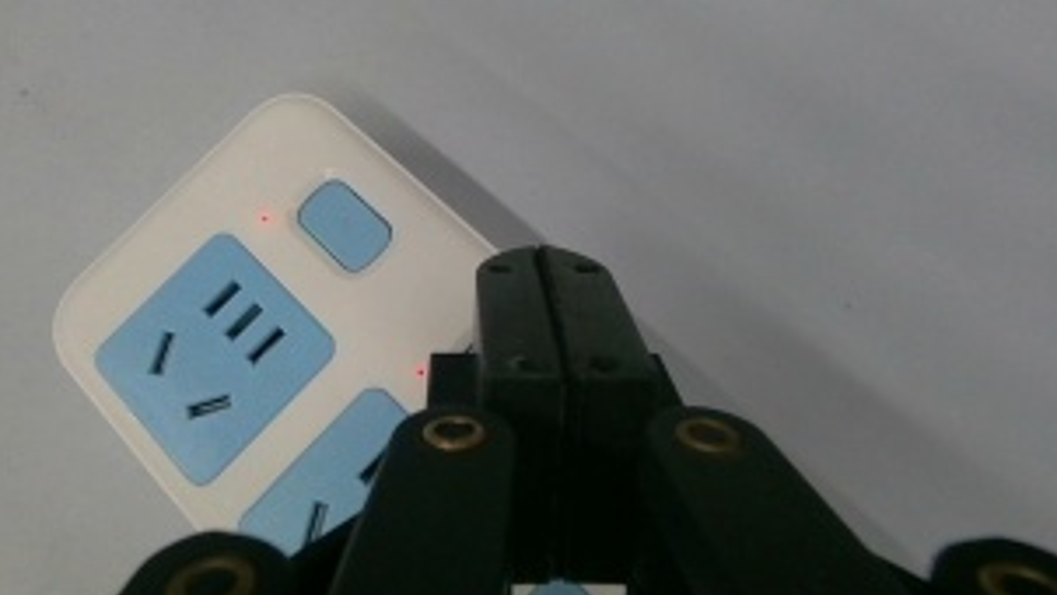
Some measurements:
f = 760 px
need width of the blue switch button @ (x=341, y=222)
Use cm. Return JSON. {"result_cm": 1.1}
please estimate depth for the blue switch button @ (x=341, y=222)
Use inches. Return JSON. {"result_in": 5.5}
